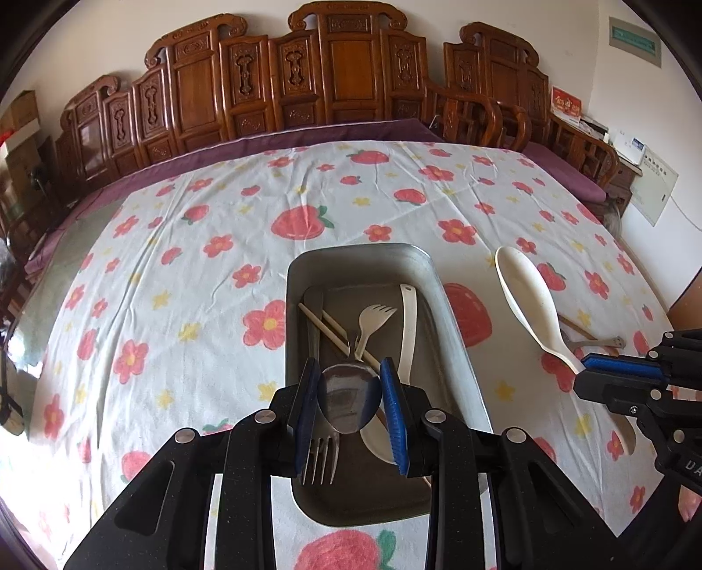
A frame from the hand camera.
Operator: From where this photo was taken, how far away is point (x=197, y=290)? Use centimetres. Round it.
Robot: approximately 28 cm
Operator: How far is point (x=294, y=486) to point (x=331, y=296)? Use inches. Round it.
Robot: approximately 7 in
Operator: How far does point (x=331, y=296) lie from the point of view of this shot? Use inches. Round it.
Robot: approximately 10 in
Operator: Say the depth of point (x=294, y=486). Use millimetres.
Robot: approximately 119 mm
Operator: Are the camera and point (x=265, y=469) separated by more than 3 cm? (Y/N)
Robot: Y
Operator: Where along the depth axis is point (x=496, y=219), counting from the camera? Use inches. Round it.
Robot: approximately 14 in
